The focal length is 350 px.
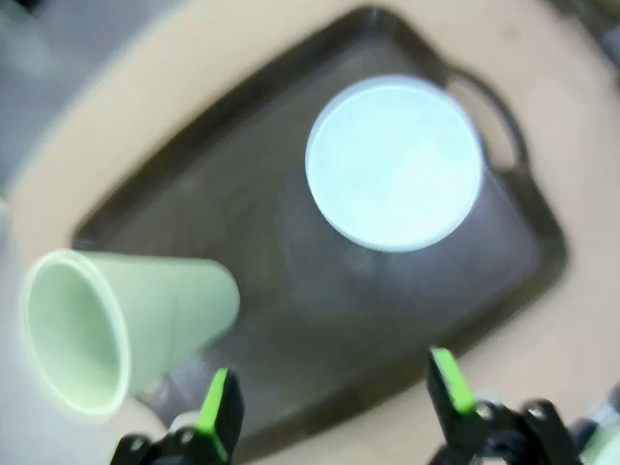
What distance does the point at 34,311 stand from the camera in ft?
0.509

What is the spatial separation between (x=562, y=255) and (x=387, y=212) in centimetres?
15.2

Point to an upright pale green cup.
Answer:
[116,325]

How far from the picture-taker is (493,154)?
258 mm

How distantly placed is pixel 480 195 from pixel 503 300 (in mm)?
87

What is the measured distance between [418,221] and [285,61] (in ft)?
0.565

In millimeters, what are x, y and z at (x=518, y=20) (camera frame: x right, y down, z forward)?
(202, -210, 249)

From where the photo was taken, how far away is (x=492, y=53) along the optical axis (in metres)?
0.256

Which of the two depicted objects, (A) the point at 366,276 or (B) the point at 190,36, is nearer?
(A) the point at 366,276

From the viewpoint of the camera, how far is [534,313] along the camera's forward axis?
0.253 m

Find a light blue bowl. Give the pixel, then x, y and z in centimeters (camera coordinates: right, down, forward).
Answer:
[393,163], at (5.4, -4.8, 21.9)

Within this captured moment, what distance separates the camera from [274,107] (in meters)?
0.290

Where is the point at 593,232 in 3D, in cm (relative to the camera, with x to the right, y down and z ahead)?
(25.2, -0.6, 24.0)

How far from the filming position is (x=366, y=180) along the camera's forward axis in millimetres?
222

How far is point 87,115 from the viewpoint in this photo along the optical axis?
0.340 meters

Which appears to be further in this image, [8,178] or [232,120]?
[8,178]

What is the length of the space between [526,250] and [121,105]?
0.422 m

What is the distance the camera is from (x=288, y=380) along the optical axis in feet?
0.948

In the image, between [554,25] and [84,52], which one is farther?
[84,52]
